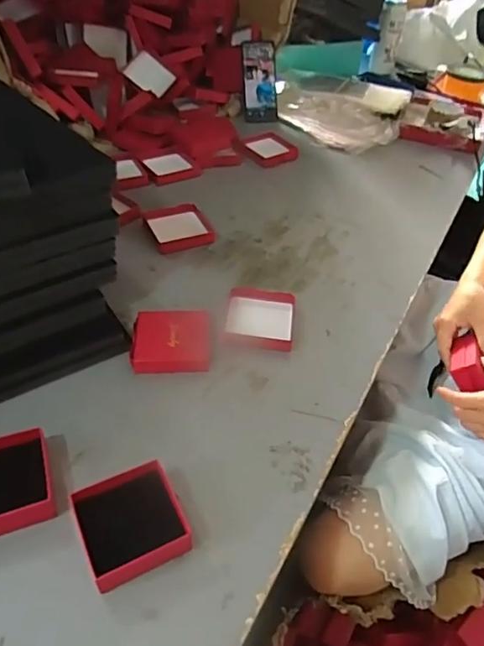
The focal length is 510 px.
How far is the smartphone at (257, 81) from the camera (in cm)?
119.7
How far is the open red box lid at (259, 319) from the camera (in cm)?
70.6
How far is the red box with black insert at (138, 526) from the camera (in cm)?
48.2
